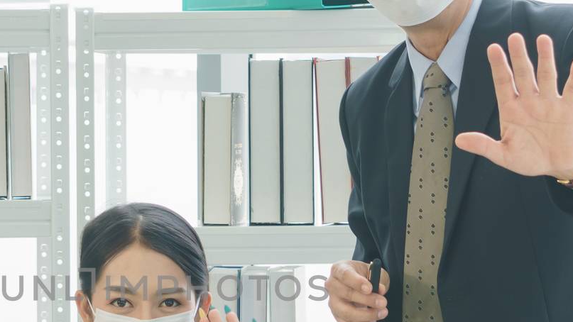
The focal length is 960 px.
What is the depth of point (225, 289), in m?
2.068
